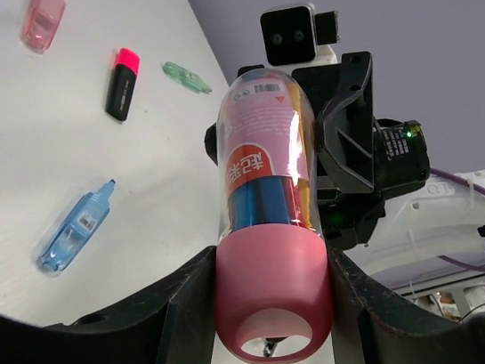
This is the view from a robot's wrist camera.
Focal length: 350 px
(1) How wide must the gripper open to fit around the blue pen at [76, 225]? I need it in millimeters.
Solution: Roughly 27 millimeters.
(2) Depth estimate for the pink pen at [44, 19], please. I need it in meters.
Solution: Roughly 0.343 meters.
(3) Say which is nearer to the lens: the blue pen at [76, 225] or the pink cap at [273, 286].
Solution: The pink cap.
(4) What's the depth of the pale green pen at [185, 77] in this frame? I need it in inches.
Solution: Roughly 22.2 inches.
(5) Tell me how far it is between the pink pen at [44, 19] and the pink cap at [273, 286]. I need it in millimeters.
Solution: Roughly 398 millimeters.
